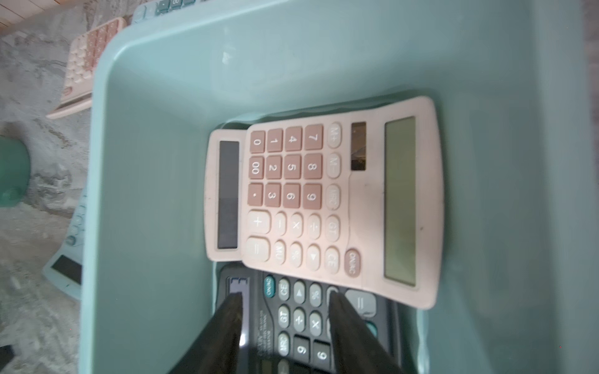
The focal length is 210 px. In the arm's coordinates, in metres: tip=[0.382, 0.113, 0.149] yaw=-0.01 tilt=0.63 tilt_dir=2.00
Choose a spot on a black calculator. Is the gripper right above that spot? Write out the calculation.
Black calculator: pixel (305, 320)
Going straight down, the gripper lands at: (314, 265)
Error right in the picture ≈ -0.013 m
Error up in the picture ≈ -0.048 m
Picture right, in the arm's axes = (cos(yaw), sin(yaw)) = (cos(-0.01), sin(-0.01)) = (1.000, -0.010)
Picture up, in the arm's axes = (-sin(yaw), cos(yaw)) = (0.010, 1.000)
Move = error right · picture right + error up · picture up = -0.013 · (1.000, -0.010) + (-0.048) · (0.010, 1.000) = (-0.013, -0.048) m
New position = tip + move = (0.382, 0.113) + (-0.013, -0.048) = (0.369, 0.065) m
Length of the move = √((-0.013)² + (-0.048)²) = 0.050 m
Lined up (within 0.02 m)? 0.050 ≥ 0.02, so no
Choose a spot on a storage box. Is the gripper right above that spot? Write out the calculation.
Storage box: pixel (145, 162)
Going straight down, the gripper lands at: (314, 265)
Error right in the picture ≈ -0.105 m
Error up in the picture ≈ 0.068 m
Picture right, in the arm's axes = (cos(yaw), sin(yaw)) = (cos(-0.01), sin(-0.01)) = (1.000, -0.010)
Picture up, in the arm's axes = (-sin(yaw), cos(yaw)) = (0.010, 1.000)
Move = error right · picture right + error up · picture up = -0.105 · (1.000, -0.010) + 0.068 · (0.010, 1.000) = (-0.104, 0.069) m
New position = tip + move = (0.382, 0.113) + (-0.104, 0.069) = (0.278, 0.182) m
Length of the move = √((-0.104)² + 0.069²) = 0.125 m
Lined up (within 0.02 m)? 0.125 ≥ 0.02, so no
